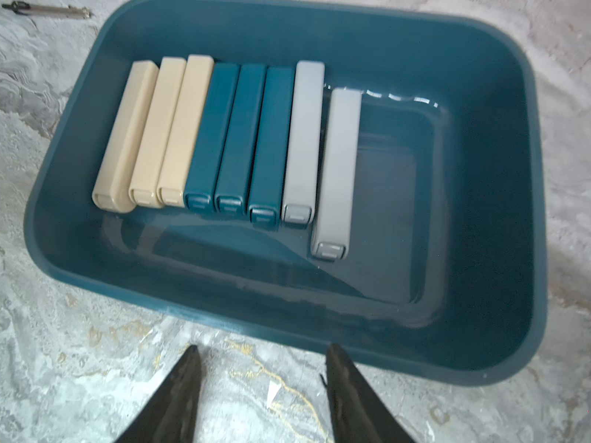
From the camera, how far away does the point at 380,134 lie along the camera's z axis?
0.255 m

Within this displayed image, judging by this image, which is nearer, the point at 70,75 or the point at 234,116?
the point at 234,116

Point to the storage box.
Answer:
(491, 192)

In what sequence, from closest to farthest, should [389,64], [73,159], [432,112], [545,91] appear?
[73,159] < [389,64] < [432,112] < [545,91]

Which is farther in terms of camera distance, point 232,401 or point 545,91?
point 545,91

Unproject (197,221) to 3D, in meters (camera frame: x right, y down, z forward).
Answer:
(-0.098, 0.000, 0.235)

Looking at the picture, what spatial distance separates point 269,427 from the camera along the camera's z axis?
203 mm

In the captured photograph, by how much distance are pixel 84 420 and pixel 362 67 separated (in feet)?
1.253

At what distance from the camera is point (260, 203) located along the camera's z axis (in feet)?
0.666

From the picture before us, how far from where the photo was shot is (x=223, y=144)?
21.7cm

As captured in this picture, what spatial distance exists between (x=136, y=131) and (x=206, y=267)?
13.3cm

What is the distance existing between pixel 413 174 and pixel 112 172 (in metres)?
0.272

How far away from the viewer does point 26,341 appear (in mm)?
205

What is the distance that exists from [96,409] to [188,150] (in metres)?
0.227

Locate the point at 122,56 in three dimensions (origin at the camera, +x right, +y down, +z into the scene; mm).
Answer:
(-158, -140, 205)

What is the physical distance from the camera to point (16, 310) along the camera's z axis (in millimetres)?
210

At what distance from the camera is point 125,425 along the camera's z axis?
7.74 inches

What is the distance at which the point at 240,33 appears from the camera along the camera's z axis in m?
0.226
